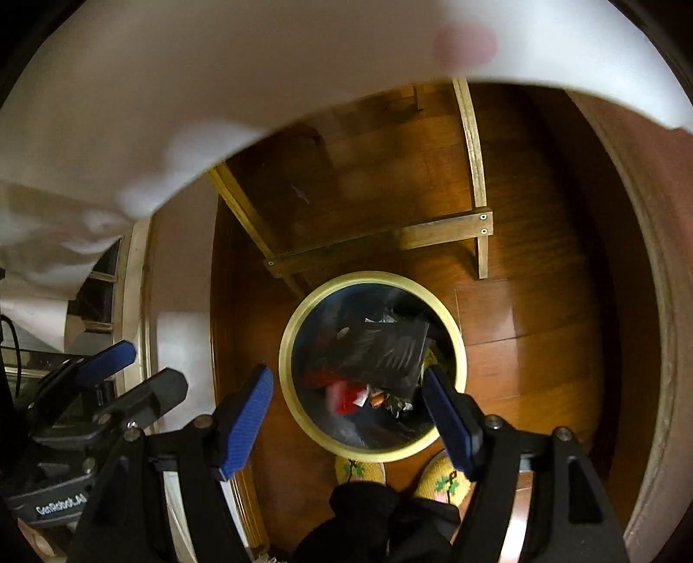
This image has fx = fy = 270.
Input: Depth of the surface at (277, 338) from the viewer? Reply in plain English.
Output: From where the picture was taken, the surface at (277, 338) is about 659 mm away.
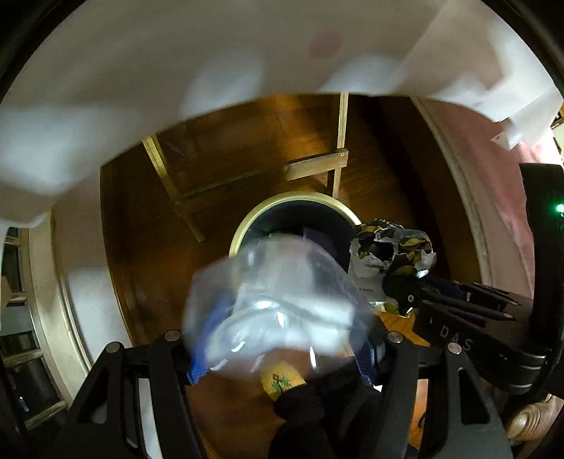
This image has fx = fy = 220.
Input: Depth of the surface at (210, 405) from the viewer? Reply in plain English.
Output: From where the picture was taken, the surface at (210, 405) is about 510 mm away.
